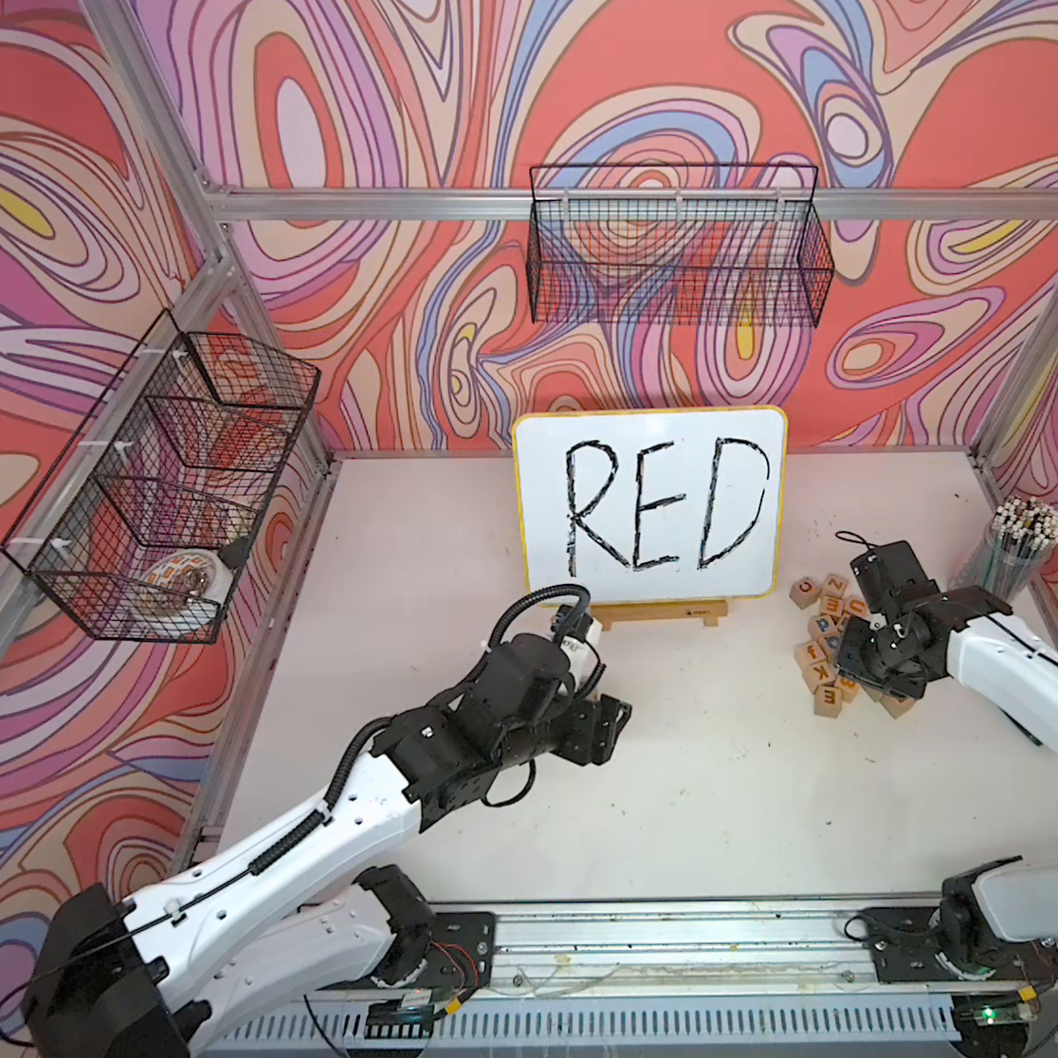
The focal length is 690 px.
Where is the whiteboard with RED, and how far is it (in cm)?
(616, 506), 91.4 cm
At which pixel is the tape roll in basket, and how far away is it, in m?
(205, 574), 0.737 m
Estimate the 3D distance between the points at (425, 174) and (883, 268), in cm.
65.0
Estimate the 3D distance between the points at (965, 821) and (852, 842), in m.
0.139
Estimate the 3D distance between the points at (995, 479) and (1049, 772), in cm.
54.6
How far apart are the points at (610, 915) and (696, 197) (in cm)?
87.1
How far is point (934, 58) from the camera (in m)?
0.810
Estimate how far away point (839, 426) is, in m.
1.230
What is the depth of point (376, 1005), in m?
0.720
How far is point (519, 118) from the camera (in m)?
0.858
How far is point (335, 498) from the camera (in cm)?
117.7
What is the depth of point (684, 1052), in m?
0.700
